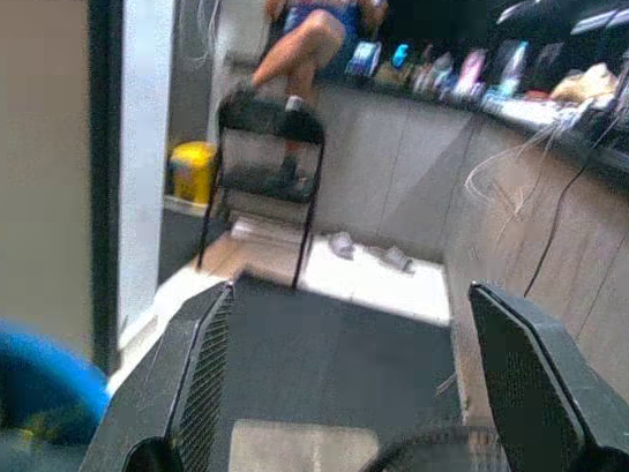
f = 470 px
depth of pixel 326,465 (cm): 103.0
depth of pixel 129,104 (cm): 96.1
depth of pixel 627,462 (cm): 6.4
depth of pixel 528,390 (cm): 8.1
